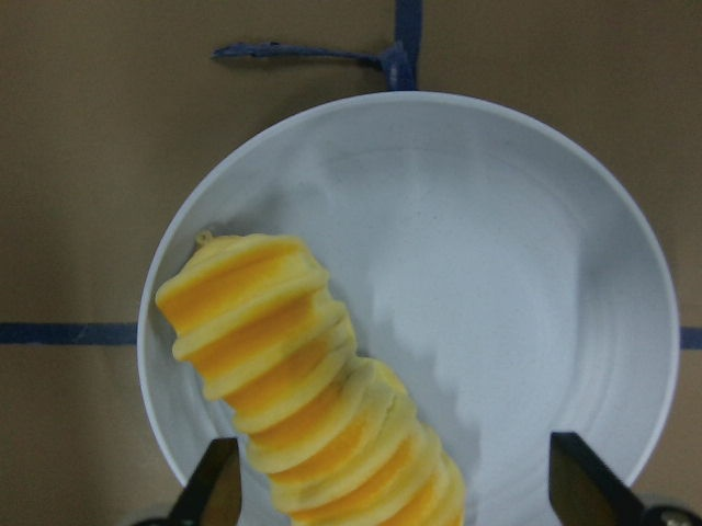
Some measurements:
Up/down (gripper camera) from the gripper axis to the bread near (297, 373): Up.
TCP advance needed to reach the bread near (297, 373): 1.3 centimeters.
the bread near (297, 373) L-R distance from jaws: 3.0 centimeters left.
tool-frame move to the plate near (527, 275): 5.7 centimeters right, then 4.8 centimeters up, then 4.7 centimeters forward.
